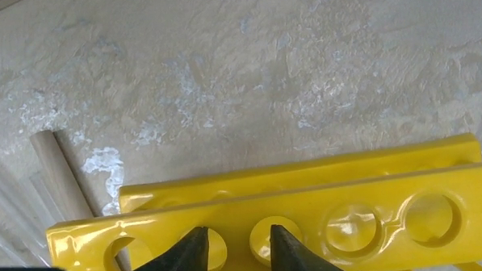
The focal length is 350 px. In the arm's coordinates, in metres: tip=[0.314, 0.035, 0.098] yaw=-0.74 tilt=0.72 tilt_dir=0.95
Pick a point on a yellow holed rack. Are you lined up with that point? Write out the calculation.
Yellow holed rack: pixel (378, 223)
Going straight down, the gripper lands at: (236, 233)
Gap right in the image ≈ 0.058 m
Gap up in the image ≈ 0.004 m
Image right, in the arm's axes = (cos(yaw), sin(yaw)) = (cos(-0.74), sin(-0.74)) = (0.738, -0.674)
Image up, in the arm's axes = (-sin(yaw), cos(yaw)) = (0.674, 0.738)
Move = gap right × image right + gap up × image up = 0.058 × (0.738, -0.674) + 0.004 × (0.674, 0.738) = (0.045, -0.036) m
Goal = tip + move = (0.314, 0.035) + (0.045, -0.036) = (0.359, -0.001) m
Distance to move = √(0.045² + (-0.036)²) = 0.058 m
Lined up (within 0.02 m)? 0.058 ≥ 0.02, so no
